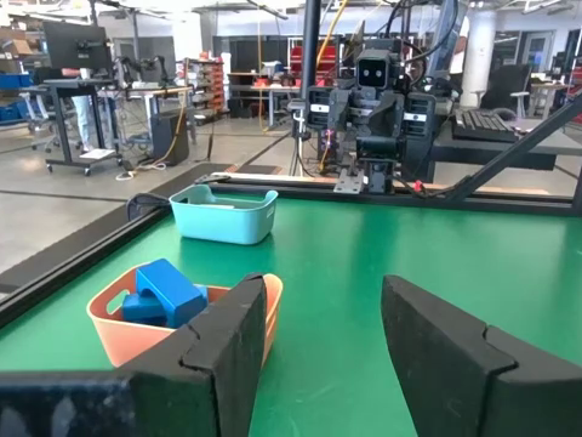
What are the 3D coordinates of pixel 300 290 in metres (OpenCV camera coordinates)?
(0.009, 0.074, 0.401)

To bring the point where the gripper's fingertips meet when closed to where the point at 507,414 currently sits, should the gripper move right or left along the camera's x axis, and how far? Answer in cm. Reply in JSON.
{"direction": "right", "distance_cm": 2.1}

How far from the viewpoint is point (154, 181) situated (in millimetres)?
3316

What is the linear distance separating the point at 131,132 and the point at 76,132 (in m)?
0.521

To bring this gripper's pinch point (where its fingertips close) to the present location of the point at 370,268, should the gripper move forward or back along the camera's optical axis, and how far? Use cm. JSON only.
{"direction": "forward", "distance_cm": 32.8}

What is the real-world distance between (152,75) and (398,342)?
4726 mm

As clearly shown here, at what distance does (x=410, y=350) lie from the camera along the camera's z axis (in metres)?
0.086

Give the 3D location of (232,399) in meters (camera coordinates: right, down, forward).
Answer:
(-0.010, 0.032, 0.069)

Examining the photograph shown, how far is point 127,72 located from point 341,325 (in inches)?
167.60

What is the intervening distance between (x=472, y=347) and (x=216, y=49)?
16.727ft

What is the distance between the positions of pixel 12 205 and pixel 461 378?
11.989 feet

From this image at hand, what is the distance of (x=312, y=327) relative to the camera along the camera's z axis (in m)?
0.349

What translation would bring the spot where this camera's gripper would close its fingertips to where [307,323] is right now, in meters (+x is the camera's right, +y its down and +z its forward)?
(0.005, 0.075, 0.245)

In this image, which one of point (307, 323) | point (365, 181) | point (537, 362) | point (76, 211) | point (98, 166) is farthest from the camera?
point (98, 166)

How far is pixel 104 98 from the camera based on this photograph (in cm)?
367.6

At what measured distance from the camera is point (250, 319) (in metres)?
0.082

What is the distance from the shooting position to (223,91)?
4.739 meters

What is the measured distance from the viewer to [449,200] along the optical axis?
2.021 feet

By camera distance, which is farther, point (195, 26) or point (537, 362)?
point (195, 26)

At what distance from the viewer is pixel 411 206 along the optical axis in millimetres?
591

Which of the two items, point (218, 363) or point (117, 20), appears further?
point (117, 20)

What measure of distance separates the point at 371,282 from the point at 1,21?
4872 mm

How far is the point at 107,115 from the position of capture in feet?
12.295

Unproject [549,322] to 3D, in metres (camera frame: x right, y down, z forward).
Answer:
(0.242, 0.097, 0.364)

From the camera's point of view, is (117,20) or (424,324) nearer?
(424,324)

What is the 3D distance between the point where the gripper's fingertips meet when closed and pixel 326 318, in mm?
260

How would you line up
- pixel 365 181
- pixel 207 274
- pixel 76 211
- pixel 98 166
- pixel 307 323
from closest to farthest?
pixel 307 323 < pixel 207 274 < pixel 365 181 < pixel 76 211 < pixel 98 166
